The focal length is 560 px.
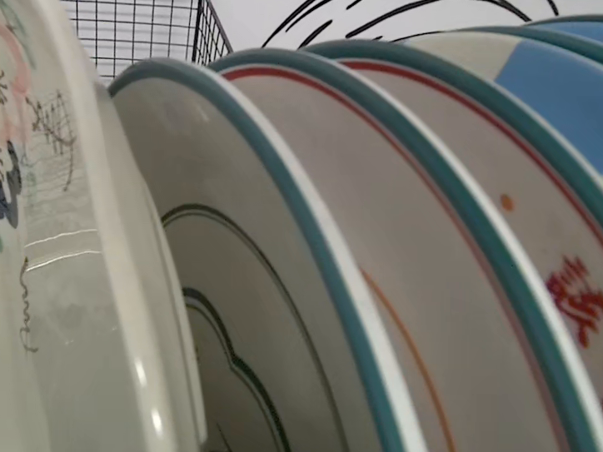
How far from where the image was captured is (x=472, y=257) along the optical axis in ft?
0.307

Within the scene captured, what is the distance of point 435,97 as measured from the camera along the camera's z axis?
0.421ft

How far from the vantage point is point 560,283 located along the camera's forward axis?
114mm

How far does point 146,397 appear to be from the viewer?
0.243 ft

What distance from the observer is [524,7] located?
19.54 inches

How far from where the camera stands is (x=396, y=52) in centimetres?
13.6

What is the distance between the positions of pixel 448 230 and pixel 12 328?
0.141 meters

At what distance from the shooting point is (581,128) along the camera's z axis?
0.142 metres

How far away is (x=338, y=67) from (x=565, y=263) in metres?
0.053

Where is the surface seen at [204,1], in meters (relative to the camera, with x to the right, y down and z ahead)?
(-0.067, -0.143, 0.361)

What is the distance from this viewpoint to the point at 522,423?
0.295ft

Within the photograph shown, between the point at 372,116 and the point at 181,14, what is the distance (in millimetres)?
312

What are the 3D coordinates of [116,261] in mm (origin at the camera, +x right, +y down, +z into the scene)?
(-28, 5, 79)

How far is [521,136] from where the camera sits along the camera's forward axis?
114 mm

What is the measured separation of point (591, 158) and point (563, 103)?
0.014 m

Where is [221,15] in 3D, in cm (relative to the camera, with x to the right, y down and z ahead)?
(-6.3, -15.3, 41.7)
